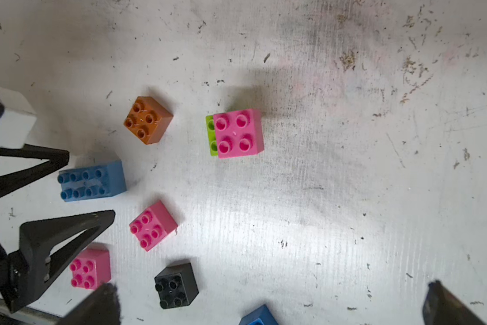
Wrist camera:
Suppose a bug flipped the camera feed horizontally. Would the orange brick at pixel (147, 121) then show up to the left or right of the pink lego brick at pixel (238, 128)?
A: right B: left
A
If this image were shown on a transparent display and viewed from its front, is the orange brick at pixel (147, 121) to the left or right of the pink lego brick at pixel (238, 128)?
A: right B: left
B
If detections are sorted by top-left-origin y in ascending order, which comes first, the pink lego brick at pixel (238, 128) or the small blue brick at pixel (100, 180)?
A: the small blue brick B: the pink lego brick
B
